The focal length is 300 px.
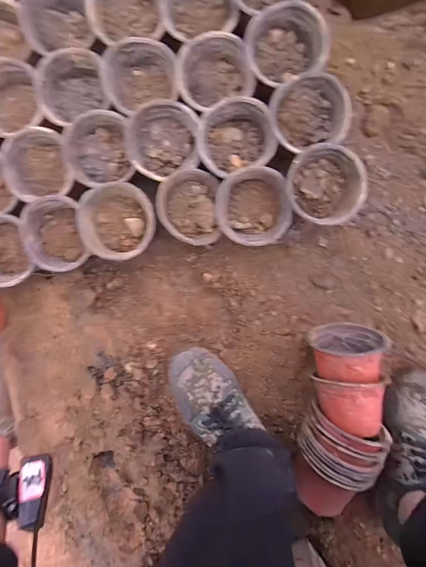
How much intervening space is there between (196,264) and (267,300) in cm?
12.3

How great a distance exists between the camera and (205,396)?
1.357 ft

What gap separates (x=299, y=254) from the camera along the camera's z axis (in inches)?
17.76

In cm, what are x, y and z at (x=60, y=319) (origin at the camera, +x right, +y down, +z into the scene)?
(-24.7, 5.8, 48.5)

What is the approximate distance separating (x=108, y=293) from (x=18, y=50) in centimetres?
37.5

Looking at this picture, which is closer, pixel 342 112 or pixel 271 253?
pixel 342 112

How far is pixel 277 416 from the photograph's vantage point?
0.457 m

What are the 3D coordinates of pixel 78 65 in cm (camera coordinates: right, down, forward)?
(-18.1, -29.4, 40.5)

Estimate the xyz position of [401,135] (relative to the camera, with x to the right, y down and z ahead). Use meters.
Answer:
(0.271, -0.213, 0.433)

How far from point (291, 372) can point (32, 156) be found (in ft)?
1.622

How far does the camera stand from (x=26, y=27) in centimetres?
40.1

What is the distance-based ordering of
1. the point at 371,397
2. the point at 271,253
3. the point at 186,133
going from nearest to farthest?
the point at 371,397 < the point at 186,133 < the point at 271,253

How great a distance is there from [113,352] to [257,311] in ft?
0.786

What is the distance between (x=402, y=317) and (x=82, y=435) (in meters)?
0.524

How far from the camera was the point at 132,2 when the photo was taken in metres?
0.407

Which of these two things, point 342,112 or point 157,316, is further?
point 157,316

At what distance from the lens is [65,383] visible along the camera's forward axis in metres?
0.485

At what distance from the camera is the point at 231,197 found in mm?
408

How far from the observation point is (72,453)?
1.590 ft

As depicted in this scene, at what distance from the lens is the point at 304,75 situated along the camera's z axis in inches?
14.48

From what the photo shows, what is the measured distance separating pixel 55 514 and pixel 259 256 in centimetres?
52.1

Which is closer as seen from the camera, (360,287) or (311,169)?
(311,169)

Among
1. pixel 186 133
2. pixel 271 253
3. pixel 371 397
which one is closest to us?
pixel 371 397
